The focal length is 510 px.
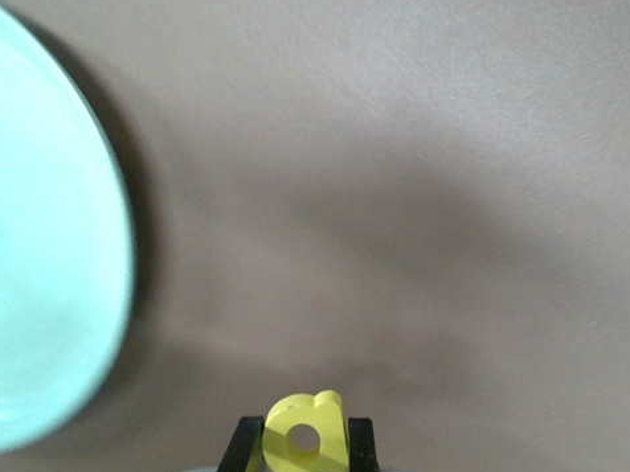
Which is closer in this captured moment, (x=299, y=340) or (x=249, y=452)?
(x=249, y=452)

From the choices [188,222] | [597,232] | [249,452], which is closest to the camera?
[249,452]

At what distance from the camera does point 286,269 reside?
0.682ft

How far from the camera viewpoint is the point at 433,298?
0.200 meters

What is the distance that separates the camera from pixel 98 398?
23.6 centimetres

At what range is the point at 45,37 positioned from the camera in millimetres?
207

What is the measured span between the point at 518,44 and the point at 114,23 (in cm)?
15.0

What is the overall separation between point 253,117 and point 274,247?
2.03 inches

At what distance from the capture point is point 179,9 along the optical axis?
0.641ft

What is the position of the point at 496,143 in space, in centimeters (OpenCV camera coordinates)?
(6.6, -3.4, 18.5)

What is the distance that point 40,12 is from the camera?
8.07 inches

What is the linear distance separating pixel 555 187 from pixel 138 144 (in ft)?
0.528

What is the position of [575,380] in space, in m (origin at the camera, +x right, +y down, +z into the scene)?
(0.103, 0.057, 0.196)

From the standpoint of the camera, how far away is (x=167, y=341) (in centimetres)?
22.3

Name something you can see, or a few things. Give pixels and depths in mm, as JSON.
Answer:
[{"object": "green plate", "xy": [1, 234], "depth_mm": 219}]

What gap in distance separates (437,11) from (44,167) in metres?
0.161

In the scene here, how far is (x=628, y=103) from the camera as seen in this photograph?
0.572 feet

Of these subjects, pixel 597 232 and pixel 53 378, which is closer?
pixel 597 232
